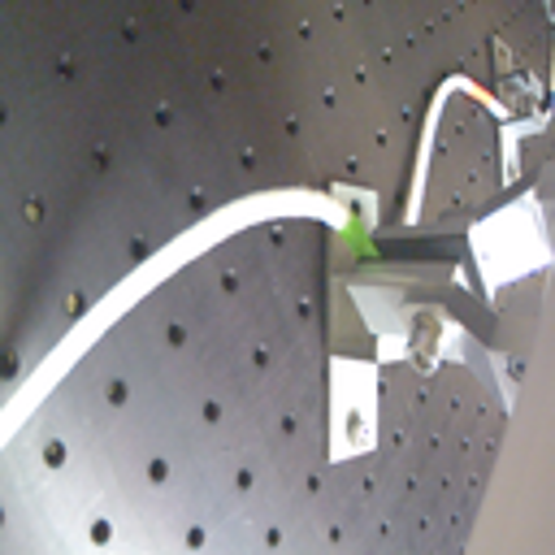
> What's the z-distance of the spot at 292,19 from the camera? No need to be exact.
Estimated at 0.18 m.
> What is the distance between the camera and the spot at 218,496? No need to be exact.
Its depth is about 0.16 m.
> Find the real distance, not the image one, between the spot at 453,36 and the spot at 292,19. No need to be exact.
Around 0.13 m.
